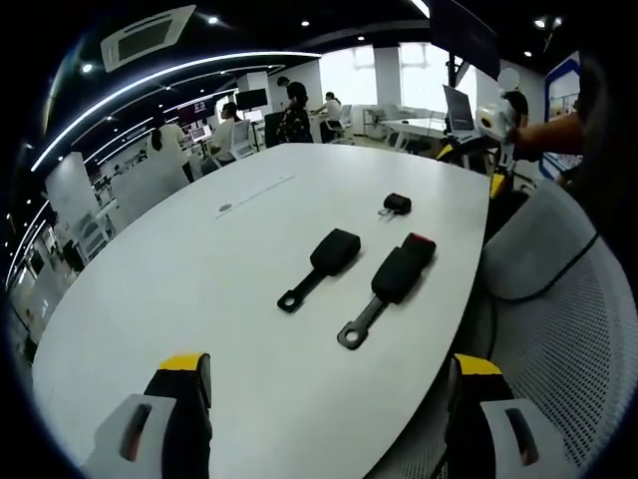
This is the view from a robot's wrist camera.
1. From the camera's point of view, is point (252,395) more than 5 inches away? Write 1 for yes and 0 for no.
1
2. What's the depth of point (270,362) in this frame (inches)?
8.5
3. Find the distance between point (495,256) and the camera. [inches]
10.6
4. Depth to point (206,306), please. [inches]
11.1
